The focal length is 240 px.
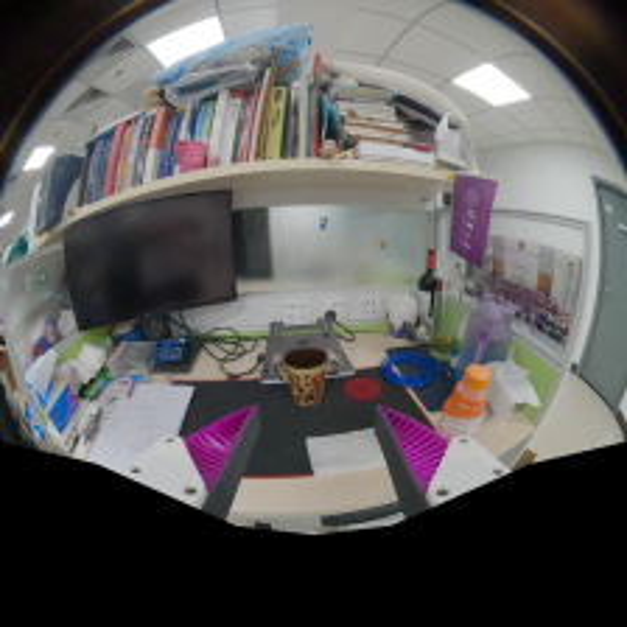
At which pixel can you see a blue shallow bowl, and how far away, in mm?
(415,368), 598 mm

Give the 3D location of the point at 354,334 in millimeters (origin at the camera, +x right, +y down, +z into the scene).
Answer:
(128, 73, 796)

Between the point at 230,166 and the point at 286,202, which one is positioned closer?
the point at 230,166

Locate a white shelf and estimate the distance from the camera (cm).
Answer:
[253, 180], 49.5 cm

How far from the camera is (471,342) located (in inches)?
17.98

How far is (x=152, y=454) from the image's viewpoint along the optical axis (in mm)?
71

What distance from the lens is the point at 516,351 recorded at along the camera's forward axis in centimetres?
40.5

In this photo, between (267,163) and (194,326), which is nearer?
(267,163)

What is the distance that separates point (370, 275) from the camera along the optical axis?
0.790 meters

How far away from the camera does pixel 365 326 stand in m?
0.802

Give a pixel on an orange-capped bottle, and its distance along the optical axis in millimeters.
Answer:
(468, 396), 249 millimeters

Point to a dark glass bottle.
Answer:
[429,295]

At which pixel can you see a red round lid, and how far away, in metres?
(362, 390), 0.528 metres

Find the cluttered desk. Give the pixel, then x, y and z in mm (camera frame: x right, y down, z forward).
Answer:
(169, 421), at (-303, 227, 404)

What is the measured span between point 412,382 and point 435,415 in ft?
0.367

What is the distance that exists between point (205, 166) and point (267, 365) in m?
0.508

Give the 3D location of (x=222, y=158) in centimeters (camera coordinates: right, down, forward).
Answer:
(-20.6, -34.2, 43.5)

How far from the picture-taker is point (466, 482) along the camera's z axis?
0.182 ft

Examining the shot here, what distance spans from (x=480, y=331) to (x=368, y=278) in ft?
1.430

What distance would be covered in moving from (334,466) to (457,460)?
33.6cm

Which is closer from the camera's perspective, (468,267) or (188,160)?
(188,160)

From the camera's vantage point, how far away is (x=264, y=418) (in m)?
0.455

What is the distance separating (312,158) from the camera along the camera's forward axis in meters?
0.429
